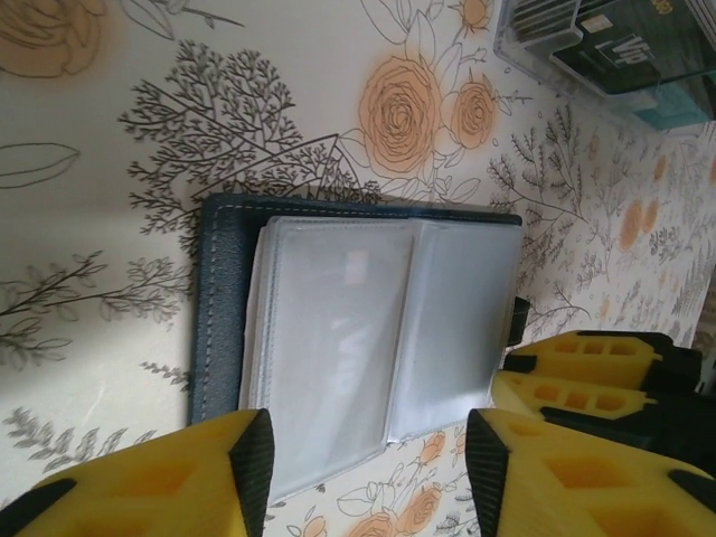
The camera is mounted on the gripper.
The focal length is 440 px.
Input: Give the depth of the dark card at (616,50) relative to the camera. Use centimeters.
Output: 18.3 cm.
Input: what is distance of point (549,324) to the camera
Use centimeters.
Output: 27.7 cm.
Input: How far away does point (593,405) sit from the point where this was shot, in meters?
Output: 0.166 m.
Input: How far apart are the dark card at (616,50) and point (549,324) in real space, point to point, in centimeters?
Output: 15.9 cm.
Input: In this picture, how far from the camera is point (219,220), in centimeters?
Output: 11.5 cm.
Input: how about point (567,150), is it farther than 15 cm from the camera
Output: Yes.
